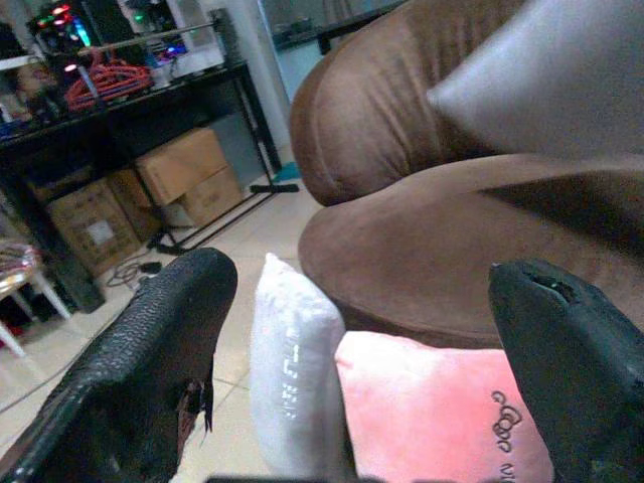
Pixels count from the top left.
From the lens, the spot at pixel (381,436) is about 20.0in away.
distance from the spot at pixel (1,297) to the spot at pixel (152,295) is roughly 69.9in
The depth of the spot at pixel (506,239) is 21.5in.
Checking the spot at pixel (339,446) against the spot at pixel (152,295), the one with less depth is the spot at pixel (152,295).
